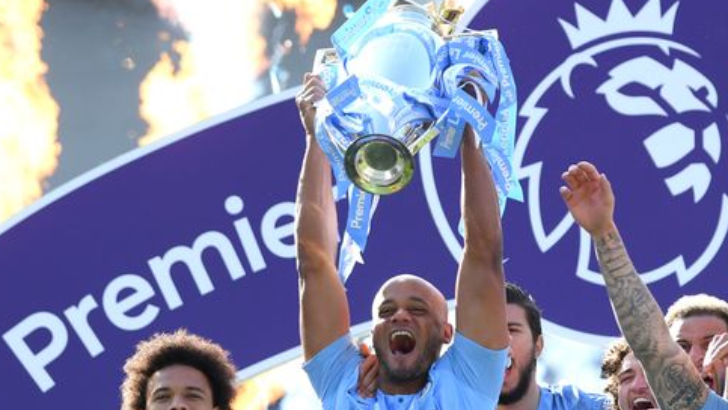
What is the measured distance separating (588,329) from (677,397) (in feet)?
12.2

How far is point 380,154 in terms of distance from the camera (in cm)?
874

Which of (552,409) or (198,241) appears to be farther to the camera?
(198,241)

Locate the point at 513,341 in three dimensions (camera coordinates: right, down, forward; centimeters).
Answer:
(40, 37, 1119)

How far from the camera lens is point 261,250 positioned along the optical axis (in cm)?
1380

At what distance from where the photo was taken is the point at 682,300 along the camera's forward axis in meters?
11.4

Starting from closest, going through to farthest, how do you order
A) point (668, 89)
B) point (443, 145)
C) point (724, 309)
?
point (443, 145) < point (724, 309) < point (668, 89)

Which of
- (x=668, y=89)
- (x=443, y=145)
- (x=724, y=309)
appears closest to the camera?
(x=443, y=145)

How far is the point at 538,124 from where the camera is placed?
1373cm

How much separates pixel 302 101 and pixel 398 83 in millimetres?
308

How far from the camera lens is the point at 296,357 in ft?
45.1

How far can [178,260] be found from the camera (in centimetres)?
1379

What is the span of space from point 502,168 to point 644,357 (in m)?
0.79

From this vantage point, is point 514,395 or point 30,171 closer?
point 514,395

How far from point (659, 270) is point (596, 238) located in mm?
3432

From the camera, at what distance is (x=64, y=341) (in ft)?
44.9

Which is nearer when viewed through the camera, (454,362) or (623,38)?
(454,362)

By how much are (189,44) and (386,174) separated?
5241 millimetres

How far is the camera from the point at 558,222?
1369 cm

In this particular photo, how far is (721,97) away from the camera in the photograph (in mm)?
13742

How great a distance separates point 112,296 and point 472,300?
15.0ft

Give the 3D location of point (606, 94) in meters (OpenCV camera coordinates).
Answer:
(0.81, -0.37, 13.77)

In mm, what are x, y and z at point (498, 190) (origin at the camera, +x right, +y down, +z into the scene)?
(305, -33, 9411)
